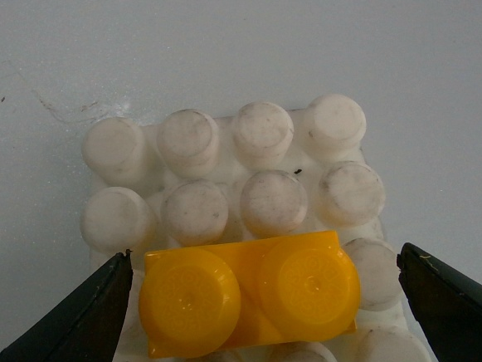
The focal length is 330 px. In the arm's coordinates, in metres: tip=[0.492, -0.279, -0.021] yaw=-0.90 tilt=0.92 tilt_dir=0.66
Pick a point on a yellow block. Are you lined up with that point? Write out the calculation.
Yellow block: pixel (211, 297)
Spot straight below the gripper: (254, 247)
Error right in the image: about -0.012 m
Error up in the image: about -0.015 m
Image right, in the arm's axes = (cos(yaw), sin(yaw)) = (cos(-0.90), sin(-0.90)) = (0.622, -0.783)
Image up, in the arm's axes = (-sin(yaw), cos(yaw)) = (0.783, 0.622)
Move = error right * image right + error up * image up = -0.012 * (0.622, -0.783) + (-0.015) * (0.783, 0.622) = (-0.019, 0.000) m
Goal = tip + move = (0.492, -0.279) + (-0.019, 0.000) = (0.473, -0.279) m
Length of the move = sqrt((-0.019)^2 + 0.000^2) = 0.019 m
Lined up (within 0.02 m)? 0.019 < 0.02, so yes
